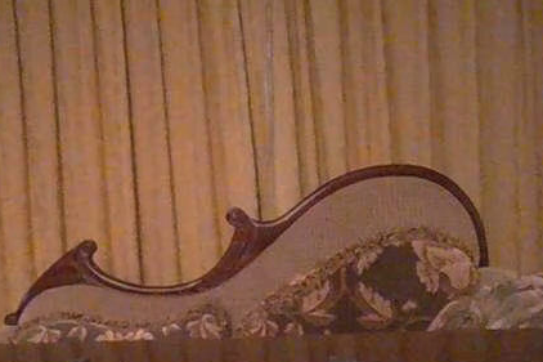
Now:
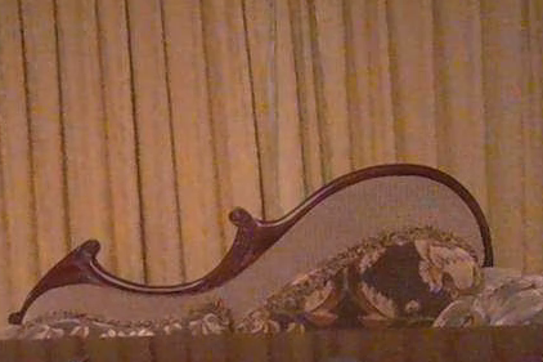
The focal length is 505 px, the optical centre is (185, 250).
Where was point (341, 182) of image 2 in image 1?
[338, 182]
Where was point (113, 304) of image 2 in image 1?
[110, 305]
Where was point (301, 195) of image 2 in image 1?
[298, 195]
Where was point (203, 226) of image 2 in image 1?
[200, 226]
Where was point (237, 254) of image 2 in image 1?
[234, 254]
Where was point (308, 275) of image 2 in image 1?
[305, 275]
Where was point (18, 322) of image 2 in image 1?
[14, 323]
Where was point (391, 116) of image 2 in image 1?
[387, 117]
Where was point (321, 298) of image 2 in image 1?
[318, 298]
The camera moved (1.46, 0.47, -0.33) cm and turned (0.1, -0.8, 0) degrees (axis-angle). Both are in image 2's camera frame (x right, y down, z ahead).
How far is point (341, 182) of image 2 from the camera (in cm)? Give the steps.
Match in image 1: (338, 182)
Lens distortion: small
Without the rotation = (338, 182) rotated by (-0.1, 0.8, 0) degrees = (346, 183)
Shift in x = 346 - 341 = 5 px, too small to triangulate
Estimated depth ~ 171.2 cm
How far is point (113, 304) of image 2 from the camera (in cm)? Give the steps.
Match in image 1: (110, 305)
Lens distortion: small
Without the rotation = (110, 305) rotated by (-0.1, 0.8, 0) degrees = (117, 306)
Shift in x = 117 - 113 = 4 px, too small to triangulate
Estimated depth ~ 181.8 cm
